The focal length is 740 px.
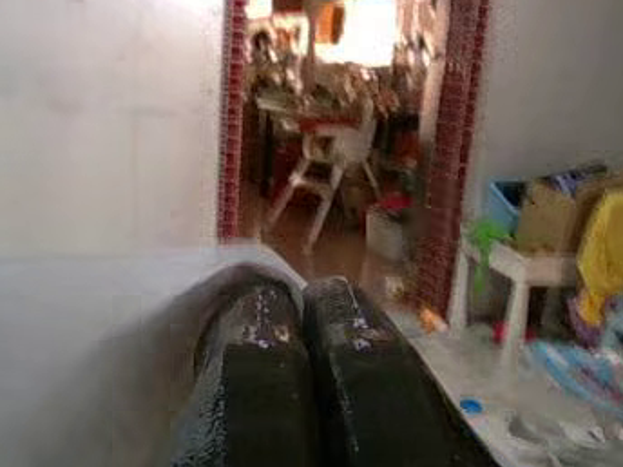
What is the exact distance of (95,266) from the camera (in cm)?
88.7

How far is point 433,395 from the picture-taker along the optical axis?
7.2 cm

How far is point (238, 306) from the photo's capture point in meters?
0.089

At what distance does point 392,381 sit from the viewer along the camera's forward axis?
71 mm

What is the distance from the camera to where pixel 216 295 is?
110mm

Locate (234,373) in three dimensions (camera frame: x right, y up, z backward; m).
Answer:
(-0.007, -0.013, -0.070)

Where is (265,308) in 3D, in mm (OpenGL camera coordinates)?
(-6, -9, -87)

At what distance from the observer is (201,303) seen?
0.111 metres

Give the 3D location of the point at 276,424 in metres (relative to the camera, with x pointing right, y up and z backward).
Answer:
(-0.003, -0.017, -0.065)

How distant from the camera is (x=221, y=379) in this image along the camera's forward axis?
6.9 cm

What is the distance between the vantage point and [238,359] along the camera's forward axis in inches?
2.84

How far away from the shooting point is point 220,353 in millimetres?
73
